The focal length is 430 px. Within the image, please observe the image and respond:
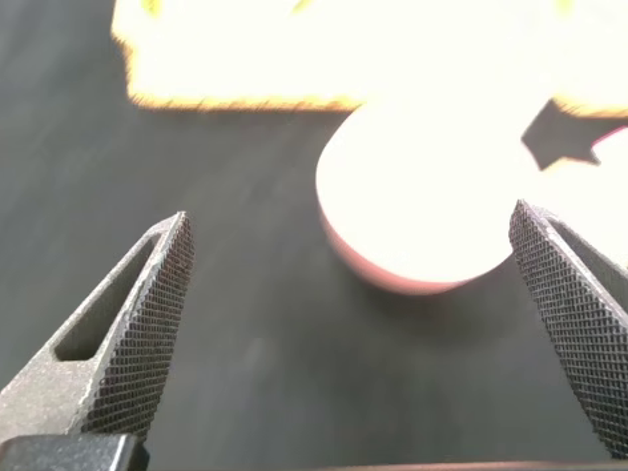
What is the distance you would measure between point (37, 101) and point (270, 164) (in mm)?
219

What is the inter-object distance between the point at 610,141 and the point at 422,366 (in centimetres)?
34.1

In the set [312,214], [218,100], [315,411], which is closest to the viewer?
[315,411]

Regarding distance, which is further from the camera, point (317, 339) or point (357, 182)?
point (357, 182)

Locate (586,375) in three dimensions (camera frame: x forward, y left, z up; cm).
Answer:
(8.7, -5.6, -2.9)

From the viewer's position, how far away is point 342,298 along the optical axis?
0.316m

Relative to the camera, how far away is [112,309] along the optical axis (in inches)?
3.49

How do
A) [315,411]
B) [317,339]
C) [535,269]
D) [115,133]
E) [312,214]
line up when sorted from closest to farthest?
[535,269], [315,411], [317,339], [312,214], [115,133]

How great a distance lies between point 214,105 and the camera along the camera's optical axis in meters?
0.411

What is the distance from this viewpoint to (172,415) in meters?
0.260

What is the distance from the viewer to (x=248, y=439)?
258 millimetres

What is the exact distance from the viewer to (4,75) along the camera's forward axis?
15.72 inches

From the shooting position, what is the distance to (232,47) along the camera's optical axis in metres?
0.375

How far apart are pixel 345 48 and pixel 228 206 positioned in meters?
0.181

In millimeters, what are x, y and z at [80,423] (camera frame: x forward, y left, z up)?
(64, 35, -28)

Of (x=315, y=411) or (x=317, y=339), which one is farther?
(x=317, y=339)

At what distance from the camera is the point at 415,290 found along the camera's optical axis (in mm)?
295

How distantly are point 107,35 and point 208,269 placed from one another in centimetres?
30.7

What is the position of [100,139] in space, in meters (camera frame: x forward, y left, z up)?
(0.371, 0.184, 0.083)

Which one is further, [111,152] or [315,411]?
[111,152]

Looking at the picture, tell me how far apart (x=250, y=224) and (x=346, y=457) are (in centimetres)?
18.0

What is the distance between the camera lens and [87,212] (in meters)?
0.328

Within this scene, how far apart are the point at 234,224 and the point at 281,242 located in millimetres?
40
